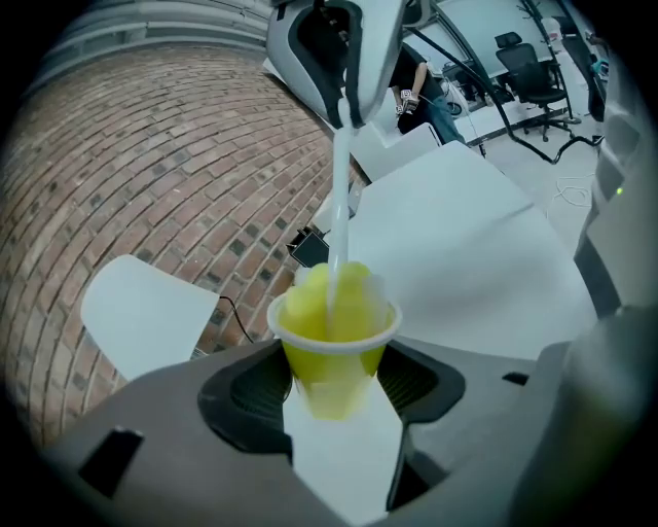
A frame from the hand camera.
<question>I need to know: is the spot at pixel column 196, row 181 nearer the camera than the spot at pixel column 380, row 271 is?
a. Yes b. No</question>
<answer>b.</answer>
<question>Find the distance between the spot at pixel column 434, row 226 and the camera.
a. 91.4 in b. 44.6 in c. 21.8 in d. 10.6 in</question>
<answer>d.</answer>
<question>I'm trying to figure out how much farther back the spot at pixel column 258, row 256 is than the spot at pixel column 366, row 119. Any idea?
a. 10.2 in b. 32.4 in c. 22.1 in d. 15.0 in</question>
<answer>d.</answer>
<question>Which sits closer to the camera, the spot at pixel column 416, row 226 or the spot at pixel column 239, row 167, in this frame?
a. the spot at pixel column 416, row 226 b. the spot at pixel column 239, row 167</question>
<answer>a.</answer>
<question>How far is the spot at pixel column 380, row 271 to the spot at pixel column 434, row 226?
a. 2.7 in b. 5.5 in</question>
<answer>b.</answer>
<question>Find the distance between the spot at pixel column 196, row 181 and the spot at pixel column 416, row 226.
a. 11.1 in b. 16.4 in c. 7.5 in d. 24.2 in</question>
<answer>d.</answer>
